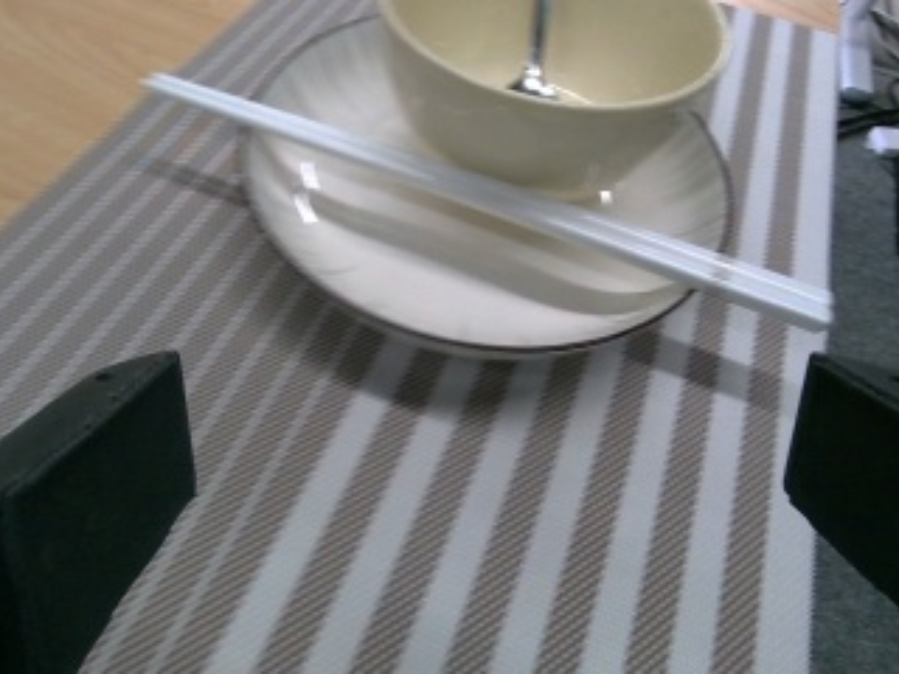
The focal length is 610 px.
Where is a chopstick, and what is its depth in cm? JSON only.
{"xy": [686, 262], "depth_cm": 19.7}
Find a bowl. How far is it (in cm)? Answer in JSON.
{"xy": [636, 51], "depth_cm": 23.4}
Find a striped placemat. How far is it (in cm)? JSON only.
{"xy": [459, 515], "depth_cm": 18.3}
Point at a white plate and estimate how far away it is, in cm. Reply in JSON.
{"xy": [467, 285], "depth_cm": 22.2}
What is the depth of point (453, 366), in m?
0.211
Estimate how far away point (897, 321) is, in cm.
103.7
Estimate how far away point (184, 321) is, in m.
0.212
